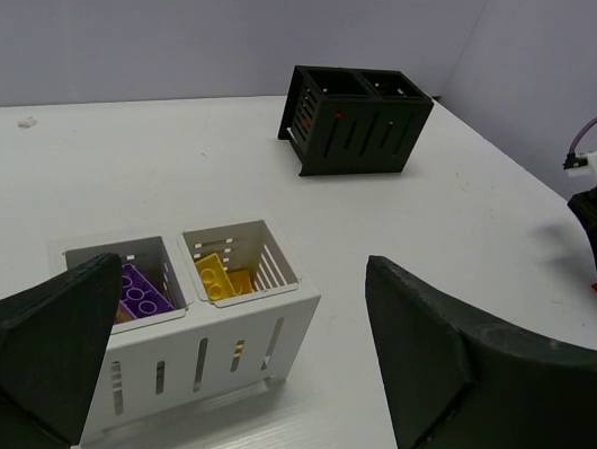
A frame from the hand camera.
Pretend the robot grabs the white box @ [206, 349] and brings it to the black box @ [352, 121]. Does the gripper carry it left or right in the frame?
right
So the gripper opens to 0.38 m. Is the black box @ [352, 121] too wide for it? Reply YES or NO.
NO
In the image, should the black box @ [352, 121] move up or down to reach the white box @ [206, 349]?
down
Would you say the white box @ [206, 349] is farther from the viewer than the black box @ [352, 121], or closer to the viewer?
closer
